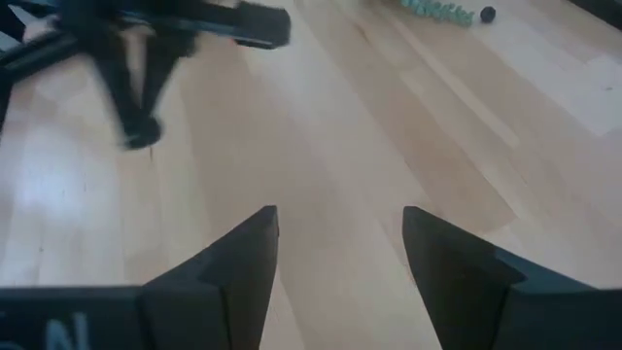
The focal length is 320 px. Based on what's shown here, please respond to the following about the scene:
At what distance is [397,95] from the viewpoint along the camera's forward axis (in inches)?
12.34

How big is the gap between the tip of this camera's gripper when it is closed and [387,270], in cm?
14.5

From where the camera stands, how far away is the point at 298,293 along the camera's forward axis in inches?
9.56

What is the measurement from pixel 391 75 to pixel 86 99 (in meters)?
0.41

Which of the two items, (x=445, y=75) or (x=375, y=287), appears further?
(x=445, y=75)

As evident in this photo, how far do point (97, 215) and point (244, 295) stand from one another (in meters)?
0.33

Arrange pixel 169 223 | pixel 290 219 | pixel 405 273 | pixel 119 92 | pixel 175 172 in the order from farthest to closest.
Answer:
pixel 175 172, pixel 169 223, pixel 290 219, pixel 405 273, pixel 119 92

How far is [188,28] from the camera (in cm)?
17.8

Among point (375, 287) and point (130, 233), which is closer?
point (375, 287)

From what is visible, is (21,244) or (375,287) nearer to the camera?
(375,287)

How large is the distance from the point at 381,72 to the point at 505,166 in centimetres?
15.4

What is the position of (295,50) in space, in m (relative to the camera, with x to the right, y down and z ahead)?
(-0.017, -0.151, 0.385)

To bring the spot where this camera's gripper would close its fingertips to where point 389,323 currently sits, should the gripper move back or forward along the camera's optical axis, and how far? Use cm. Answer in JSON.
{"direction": "forward", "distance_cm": 10.9}

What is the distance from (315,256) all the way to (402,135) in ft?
0.44

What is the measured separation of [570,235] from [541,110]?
0.11m

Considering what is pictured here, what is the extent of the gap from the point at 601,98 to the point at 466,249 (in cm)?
28.9

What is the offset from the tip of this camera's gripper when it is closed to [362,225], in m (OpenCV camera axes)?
(0.033, 0.023, 0.149)

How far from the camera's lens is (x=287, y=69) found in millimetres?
372

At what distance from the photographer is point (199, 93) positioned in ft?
1.27

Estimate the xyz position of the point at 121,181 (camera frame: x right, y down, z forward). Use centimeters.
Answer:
(-20.6, 0.8, 34.5)

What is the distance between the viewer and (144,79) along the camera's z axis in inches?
7.28

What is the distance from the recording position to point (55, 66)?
506 millimetres

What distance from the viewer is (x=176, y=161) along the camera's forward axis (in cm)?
34.1

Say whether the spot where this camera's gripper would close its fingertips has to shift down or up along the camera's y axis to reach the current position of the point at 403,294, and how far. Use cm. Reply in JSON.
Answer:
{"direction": "down", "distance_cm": 6.7}

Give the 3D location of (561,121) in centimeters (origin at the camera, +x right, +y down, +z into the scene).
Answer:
(20.9, -4.4, 26.0)

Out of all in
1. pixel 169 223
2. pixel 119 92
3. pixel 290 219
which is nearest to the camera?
pixel 119 92

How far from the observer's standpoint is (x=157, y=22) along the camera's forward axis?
0.17 m
